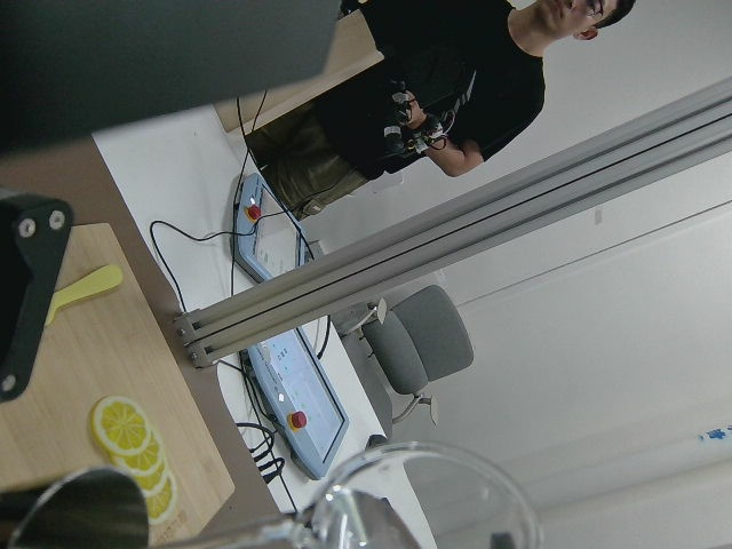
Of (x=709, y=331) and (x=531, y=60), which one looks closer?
(x=531, y=60)

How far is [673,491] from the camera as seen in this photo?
83.65 inches

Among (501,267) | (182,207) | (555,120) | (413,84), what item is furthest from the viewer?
(501,267)

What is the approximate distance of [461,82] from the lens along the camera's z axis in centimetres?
109.8

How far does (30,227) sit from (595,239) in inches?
96.61

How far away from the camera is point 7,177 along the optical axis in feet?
1.631

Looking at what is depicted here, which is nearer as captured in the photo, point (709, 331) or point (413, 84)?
point (413, 84)

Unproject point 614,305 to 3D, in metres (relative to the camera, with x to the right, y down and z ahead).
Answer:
(1.114, 0.150, 2.381)

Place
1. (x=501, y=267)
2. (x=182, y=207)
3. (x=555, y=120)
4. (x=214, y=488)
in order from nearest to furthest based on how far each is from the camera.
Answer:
(x=214, y=488)
(x=182, y=207)
(x=555, y=120)
(x=501, y=267)

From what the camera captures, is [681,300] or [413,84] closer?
[413,84]

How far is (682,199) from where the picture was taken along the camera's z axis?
87.74 inches

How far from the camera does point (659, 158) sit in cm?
48.6

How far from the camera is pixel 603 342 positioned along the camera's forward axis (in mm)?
2430

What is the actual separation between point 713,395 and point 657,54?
1.506 metres

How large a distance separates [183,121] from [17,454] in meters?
0.809

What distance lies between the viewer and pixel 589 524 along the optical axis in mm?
2156

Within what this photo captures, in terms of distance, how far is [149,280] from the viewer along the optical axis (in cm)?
61.3

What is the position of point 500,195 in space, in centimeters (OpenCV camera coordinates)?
(13.1, -7.7, 52.2)

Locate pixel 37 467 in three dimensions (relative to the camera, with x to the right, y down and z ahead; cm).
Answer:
(-25.0, 14.7, 39.9)

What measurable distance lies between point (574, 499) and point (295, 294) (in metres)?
2.200

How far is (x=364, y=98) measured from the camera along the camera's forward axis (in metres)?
1.479

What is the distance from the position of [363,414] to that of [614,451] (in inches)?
70.06

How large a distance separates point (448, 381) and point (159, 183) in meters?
2.017
